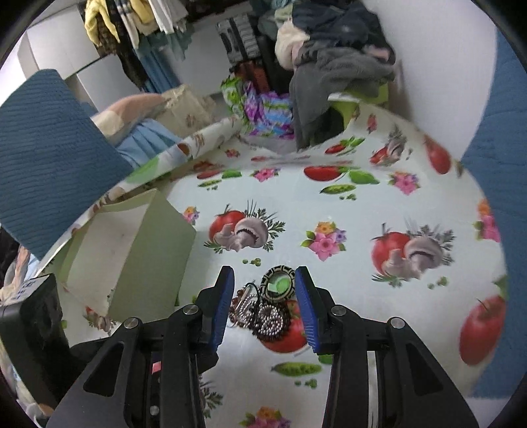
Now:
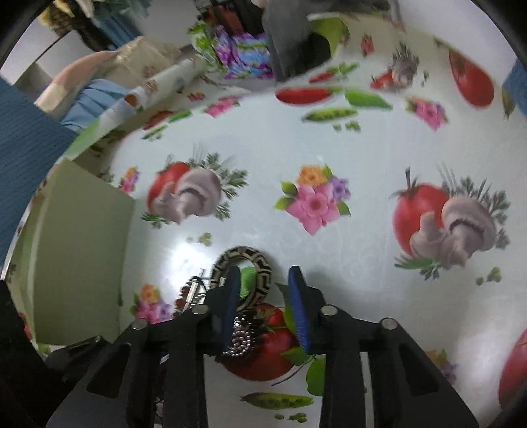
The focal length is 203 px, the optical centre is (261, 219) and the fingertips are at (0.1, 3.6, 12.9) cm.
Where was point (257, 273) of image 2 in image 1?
[291, 280]
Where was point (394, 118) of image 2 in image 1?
[379, 190]
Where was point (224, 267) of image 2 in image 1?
[270, 277]
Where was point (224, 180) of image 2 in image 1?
[269, 226]
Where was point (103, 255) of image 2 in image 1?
[172, 266]
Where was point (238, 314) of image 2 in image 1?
[276, 304]
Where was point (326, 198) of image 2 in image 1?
[332, 240]
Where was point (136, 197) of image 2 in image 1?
[197, 229]
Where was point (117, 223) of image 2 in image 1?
[184, 245]
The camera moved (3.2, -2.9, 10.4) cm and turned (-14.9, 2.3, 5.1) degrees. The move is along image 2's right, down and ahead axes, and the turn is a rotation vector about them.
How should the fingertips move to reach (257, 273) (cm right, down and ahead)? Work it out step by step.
Match in image 1: (291, 280)
Lens distortion: small
Corrected for the turn = (291, 280) rotated by (14.9, -2.3, -5.1) degrees = (284, 223)
Shift in y = 223 − 273 = -50 px
Pixels from centre = 223 − 219 = 4 px
Depth = (focal length × move down − pixels from centre × move ahead) / shift = (203 × (-2.9) − 4 × 10.4) / (-50) = (-588.7 − 41.6) / (-50) = -630.3 / (-50) = 12.6 cm
Right of the camera = (x − centre x) × depth / focal length = (257 − 261) × 12.6 / 203 = -0.2 cm
Down from the camera = (y − centre y) × depth / focal length = (273 − 219) × 12.6 / 203 = 3.4 cm
From the fingertips = (right, down, depth) − fingertips = (-0.2, 3.4, 12.6) − (0.1, 3.6, 12.9) = (-0.3, -0.2, -0.3) cm
Would closing now pinch that exact spot? yes
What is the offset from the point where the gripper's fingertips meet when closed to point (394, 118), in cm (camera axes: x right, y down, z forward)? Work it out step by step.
Match in image 1: (379, 190)
Lens distortion: too large to triangulate
Depth ≈ 14.5 cm
Right of the camera ≈ 12.7 cm
Down from the camera ≈ -9.7 cm
From the fingertips = (right, down, depth) − fingertips = (12.7, -9.7, 14.5) − (0.1, 3.6, 12.9) = (12.6, -13.3, 1.6) cm
Would closing now pinch that exact spot? no
